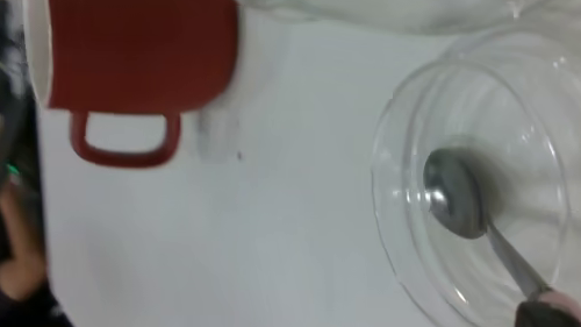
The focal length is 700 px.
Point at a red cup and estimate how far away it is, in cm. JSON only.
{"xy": [130, 21], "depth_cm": 32.1}
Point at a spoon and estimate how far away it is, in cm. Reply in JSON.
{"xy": [456, 200], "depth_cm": 20.7}
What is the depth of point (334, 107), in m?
0.281
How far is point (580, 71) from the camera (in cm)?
17.7
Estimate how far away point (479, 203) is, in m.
0.204
